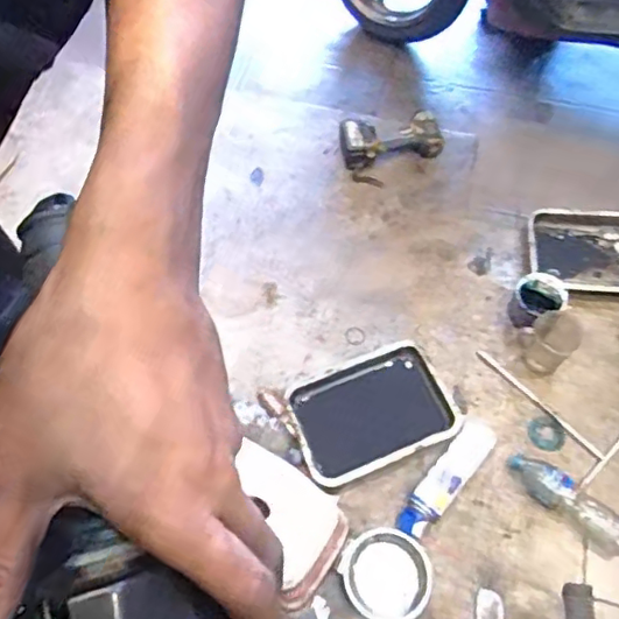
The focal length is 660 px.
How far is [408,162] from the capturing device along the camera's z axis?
1.601m

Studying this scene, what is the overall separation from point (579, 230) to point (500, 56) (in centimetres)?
52.7

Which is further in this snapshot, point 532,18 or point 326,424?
point 532,18

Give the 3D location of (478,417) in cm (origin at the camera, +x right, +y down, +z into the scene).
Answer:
(34.3, 21.8, 137.0)

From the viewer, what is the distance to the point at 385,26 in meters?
1.756

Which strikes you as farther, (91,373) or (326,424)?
(326,424)

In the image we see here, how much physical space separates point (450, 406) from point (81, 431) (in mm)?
1198

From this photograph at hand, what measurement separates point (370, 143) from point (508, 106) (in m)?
0.396

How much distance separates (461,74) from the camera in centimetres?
174.8

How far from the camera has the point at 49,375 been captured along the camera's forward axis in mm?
201

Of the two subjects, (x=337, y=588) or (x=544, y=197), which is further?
(x=544, y=197)

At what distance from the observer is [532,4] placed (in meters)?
1.473

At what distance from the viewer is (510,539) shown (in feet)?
4.140

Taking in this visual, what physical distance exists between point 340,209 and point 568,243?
0.528 m

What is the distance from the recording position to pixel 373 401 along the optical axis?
1.360 meters

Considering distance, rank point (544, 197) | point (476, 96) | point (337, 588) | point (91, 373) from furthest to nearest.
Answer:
point (476, 96), point (544, 197), point (337, 588), point (91, 373)

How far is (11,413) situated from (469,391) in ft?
4.171

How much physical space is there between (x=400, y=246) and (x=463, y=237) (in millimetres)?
147

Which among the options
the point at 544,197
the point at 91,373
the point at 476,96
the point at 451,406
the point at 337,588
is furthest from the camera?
the point at 476,96

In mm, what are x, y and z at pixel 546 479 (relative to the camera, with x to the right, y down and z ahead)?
(427, 305, 1228)

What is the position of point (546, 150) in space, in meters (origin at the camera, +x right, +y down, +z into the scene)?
(0.546, -0.369, 1.512)

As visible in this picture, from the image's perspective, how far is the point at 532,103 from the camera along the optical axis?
5.424ft

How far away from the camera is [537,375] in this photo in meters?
1.374
